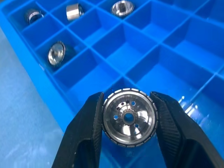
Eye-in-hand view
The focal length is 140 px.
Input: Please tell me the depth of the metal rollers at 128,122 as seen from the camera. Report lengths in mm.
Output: 83 mm from the camera.
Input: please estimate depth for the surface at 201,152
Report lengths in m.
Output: Depth: 0.053 m.
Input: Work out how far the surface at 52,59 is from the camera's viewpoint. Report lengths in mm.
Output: Maybe 177 mm.
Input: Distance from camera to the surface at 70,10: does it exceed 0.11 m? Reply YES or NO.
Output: YES
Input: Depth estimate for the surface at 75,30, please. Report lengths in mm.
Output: Around 188 mm.
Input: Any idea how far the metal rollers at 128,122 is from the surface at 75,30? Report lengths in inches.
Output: My estimate is 6.2 in.
